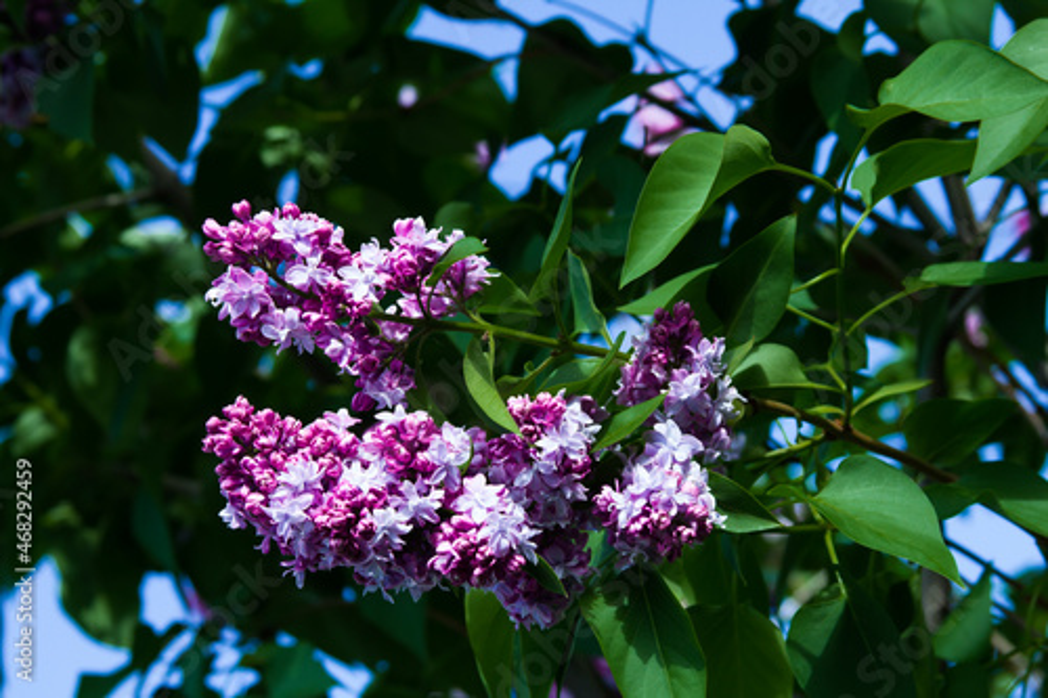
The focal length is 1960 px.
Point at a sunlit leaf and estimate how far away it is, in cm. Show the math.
Pixel: (885, 514)
Edges: (833, 476), (961, 581)
Size in the image = sqrt((961 - 833)**2 + (581 - 476)**2) = 166 px
Actual size ~ 5.9 cm
Distance = focal length * actual size / size in the image = 1960 * 5.9 / 166 = 69.7 cm
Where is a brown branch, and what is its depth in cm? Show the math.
Pixel: (856, 439)
Edges: (747, 397), (958, 478)
Size in the image = sqrt((958 - 747)**2 + (478 - 397)**2) = 226 px
Actual size ~ 8.9 cm
Distance = focal length * actual size / size in the image = 1960 * 8.9 / 226 = 77.2 cm
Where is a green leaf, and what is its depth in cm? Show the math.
Pixel: (688, 191)
Edges: (621, 284), (749, 128)
Size in the image = sqrt((749 - 621)**2 + (284 - 128)**2) = 202 px
Actual size ~ 7.5 cm
Distance = focal length * actual size / size in the image = 1960 * 7.5 / 202 = 72.8 cm
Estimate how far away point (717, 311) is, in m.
0.763
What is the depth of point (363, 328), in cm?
71.5
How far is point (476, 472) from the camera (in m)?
0.706
